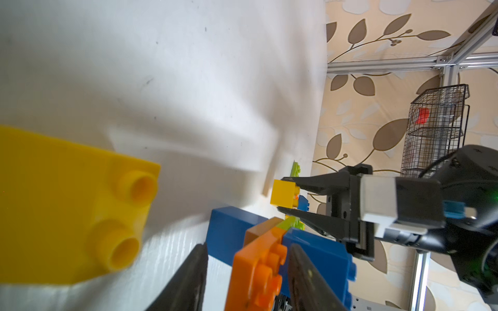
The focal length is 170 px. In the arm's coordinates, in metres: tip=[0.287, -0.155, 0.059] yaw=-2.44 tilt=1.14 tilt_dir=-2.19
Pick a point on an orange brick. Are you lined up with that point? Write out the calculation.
Orange brick: at (256, 272)
Going straight down, the gripper lands at: (248, 253)
Offset right in the picture ≈ -0.018 m, after correcting for the viewing angle (in raw pixels, the point is right of the landing spot)
Offset up in the picture ≈ 0.010 m, after correcting for the viewing angle (in raw pixels, the point is below the landing spot)
Picture right, in the arm's axes = (cos(yaw), sin(yaw)) = (cos(-2.44), sin(-2.44)) = (-0.764, -0.645)
Picture up, in the arm's axes = (-sin(yaw), cos(yaw)) = (0.645, -0.764)
Move = offset right * picture right + offset up * picture up = -0.018 * (-0.764, -0.645) + 0.010 * (0.645, -0.764) = (0.020, 0.004) m
New position = tip + move = (0.287, -0.155) + (0.020, 0.004) = (0.307, -0.151) m
Length of the move = sqrt(0.020^2 + 0.004^2) = 0.02040 m
Lined up (within 0.02 m)? 0.02040 >= 0.02, so no
